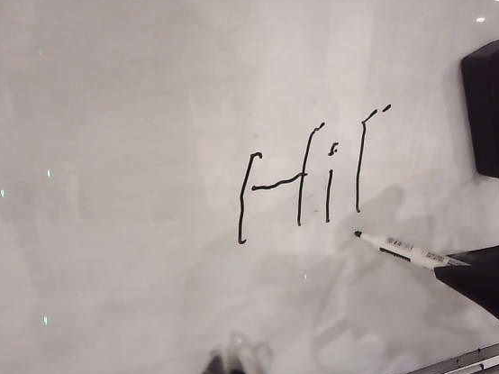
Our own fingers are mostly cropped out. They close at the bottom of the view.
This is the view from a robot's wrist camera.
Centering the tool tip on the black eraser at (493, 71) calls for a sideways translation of 8 in to the right.
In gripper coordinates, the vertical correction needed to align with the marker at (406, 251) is 5 in down.
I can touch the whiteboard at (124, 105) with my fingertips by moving 3 in to the left, 0 in up and 8 in forward.
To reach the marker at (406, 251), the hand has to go right.
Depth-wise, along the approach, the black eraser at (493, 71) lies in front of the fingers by 12 in.
